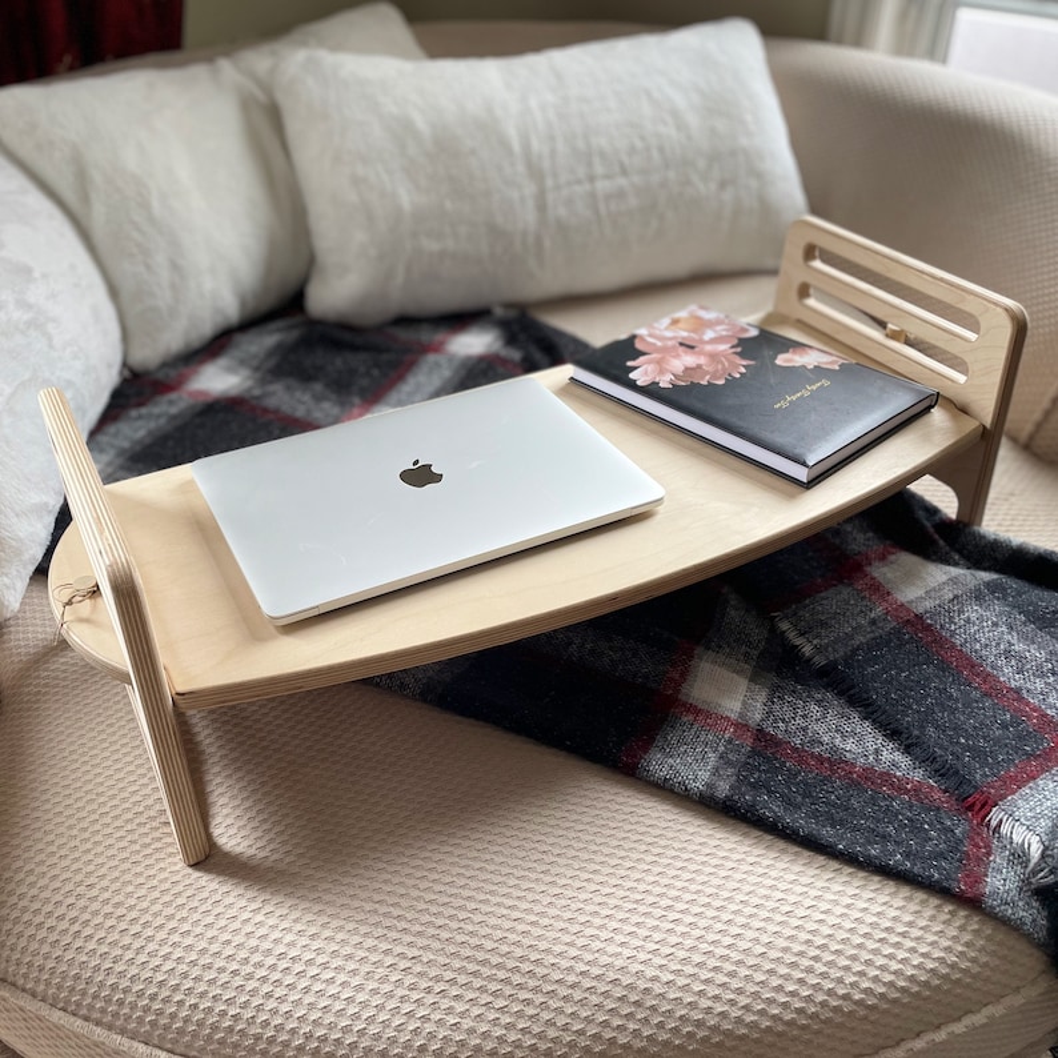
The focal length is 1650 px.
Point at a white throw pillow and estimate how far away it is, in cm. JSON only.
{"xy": [538, 171], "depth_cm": 166.7}
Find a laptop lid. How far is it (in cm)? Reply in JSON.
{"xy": [412, 493], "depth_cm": 117.9}
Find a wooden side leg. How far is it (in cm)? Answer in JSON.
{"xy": [128, 625], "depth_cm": 98.5}
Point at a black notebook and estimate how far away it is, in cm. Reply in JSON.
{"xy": [754, 391], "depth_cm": 129.5}
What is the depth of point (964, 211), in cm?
163.9
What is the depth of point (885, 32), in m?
1.923
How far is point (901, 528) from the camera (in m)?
1.368
